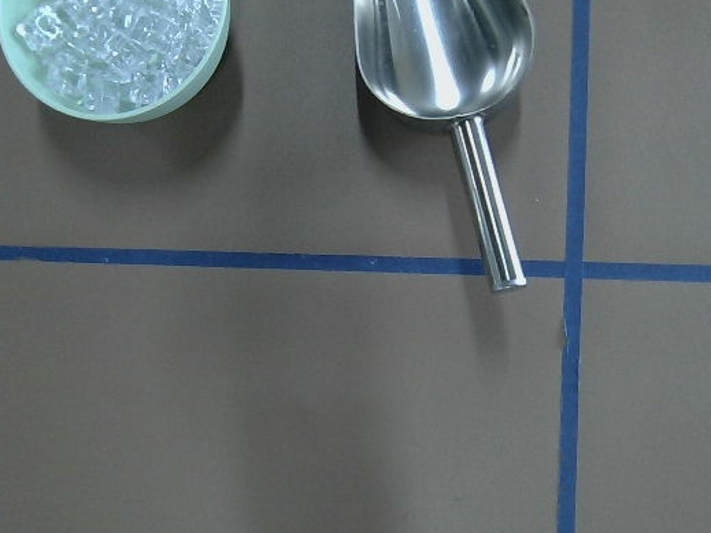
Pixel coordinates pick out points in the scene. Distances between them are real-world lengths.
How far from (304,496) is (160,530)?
0.09 m

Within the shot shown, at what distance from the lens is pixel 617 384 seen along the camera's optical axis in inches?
14.54

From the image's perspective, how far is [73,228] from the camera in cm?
40.4

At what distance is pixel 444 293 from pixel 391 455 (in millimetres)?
102

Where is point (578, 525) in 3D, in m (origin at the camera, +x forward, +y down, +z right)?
(0.365, 0.150, 0.129)

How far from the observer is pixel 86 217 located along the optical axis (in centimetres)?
40.4

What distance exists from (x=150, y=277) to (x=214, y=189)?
0.07 metres

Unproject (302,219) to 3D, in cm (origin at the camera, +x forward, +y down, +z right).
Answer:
(39.2, -2.9, -3.3)

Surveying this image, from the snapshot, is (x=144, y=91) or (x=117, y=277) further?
(x=117, y=277)

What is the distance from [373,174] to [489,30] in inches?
4.08

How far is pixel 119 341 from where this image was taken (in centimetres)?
39.6

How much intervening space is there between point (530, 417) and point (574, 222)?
118mm

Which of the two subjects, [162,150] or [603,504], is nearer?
[603,504]

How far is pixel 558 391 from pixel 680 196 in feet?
0.44

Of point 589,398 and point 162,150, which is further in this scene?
point 162,150

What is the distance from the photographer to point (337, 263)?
15.30 inches

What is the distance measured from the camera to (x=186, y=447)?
387mm

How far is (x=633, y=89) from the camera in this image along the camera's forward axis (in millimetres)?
381

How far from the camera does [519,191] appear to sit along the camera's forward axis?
38.2cm

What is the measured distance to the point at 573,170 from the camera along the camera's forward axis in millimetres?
380

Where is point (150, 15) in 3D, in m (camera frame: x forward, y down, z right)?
(0.372, -0.146, -0.120)
